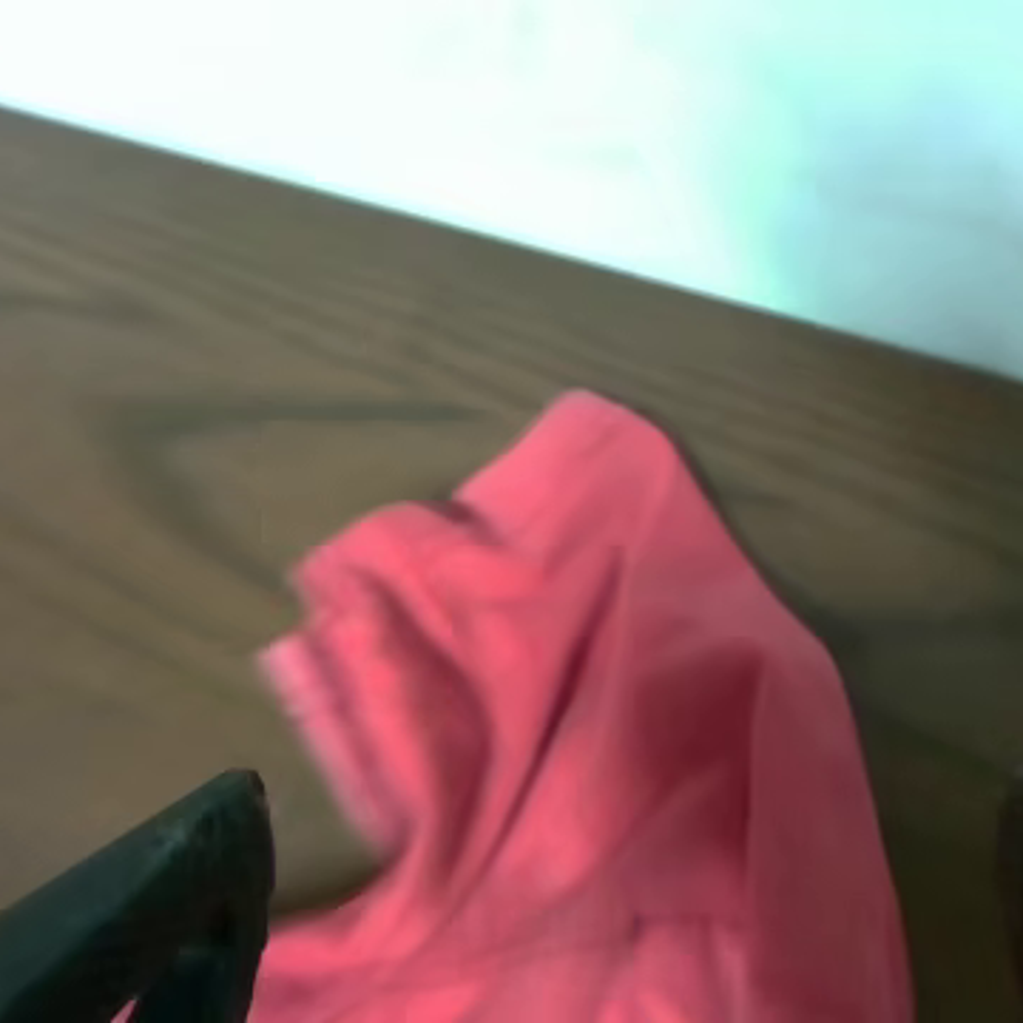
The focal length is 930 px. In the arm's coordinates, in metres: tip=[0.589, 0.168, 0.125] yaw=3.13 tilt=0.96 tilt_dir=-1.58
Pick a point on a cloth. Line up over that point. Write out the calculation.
Cloth: at (561, 691)
Going straight down, the gripper lands at: (620, 956)
Offset right in the picture ≈ -0.016 m
Offset up in the picture ≈ 0.059 m
Picture right, in the arm's axes = (cos(yaw), sin(yaw)) = (cos(3.13), sin(3.13)) = (-1.000, 0.012)
Picture up, in the arm's axes = (-sin(yaw), cos(yaw)) = (-0.012, -1.000)
Move = offset right × picture right + offset up × picture up = -0.016 × (-1.000, 0.012) + 0.059 × (-0.012, -1.000) = (0.015, -0.059) m
Target = tip + move = (0.589, 0.168) + (0.015, -0.059) = (0.604, 0.109) m
Distance to move = √(0.015² + (-0.059)²) = 0.061 m
Lined up already (within 0.02 m)? 0.061 ≥ 0.02, so no
